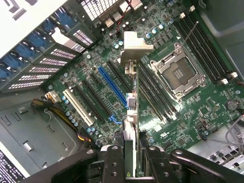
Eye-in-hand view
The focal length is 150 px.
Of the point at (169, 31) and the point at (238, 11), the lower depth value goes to the point at (238, 11).
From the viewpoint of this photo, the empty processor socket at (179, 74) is 28.9 cm away.
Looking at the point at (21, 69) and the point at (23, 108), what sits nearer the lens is the point at (21, 69).
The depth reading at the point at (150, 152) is 10.6 cm.
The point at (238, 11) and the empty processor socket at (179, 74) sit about 12.4 cm from each other.
